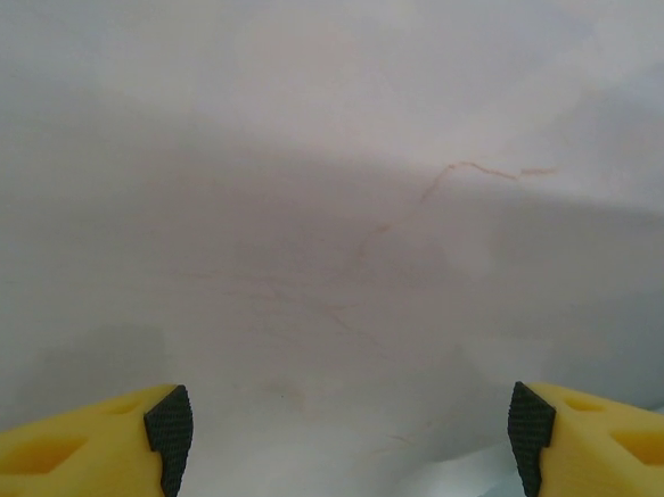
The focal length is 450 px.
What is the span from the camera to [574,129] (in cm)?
23.8

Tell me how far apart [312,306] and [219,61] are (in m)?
0.091

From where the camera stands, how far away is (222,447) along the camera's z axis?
0.419 ft

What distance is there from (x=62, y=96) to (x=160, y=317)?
0.233 ft

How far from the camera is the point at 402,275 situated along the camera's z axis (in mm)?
167

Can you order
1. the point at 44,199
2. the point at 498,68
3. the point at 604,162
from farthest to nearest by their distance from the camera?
the point at 604,162 > the point at 498,68 > the point at 44,199

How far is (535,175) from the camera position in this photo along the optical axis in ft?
0.705

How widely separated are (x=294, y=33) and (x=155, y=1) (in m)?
0.050

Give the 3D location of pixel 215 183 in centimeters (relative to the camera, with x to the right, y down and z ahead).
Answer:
(-3.7, -2.1, 14.5)

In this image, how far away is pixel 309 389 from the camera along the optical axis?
0.467 ft

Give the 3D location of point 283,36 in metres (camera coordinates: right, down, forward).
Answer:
(-0.019, -0.081, 0.169)

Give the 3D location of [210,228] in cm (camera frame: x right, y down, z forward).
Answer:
(-3.8, -0.6, 14.1)

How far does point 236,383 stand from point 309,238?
0.053 m

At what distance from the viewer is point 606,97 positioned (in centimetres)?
26.1

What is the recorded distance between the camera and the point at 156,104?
0.142 m

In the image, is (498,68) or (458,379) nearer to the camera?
(458,379)

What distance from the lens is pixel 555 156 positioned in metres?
0.225

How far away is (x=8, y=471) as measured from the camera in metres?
0.065

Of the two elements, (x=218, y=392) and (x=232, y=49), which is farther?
(x=232, y=49)

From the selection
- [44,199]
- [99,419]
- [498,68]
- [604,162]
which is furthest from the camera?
[604,162]

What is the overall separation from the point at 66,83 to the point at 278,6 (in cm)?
8.3

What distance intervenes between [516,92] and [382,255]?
0.126 m

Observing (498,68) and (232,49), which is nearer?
(232,49)
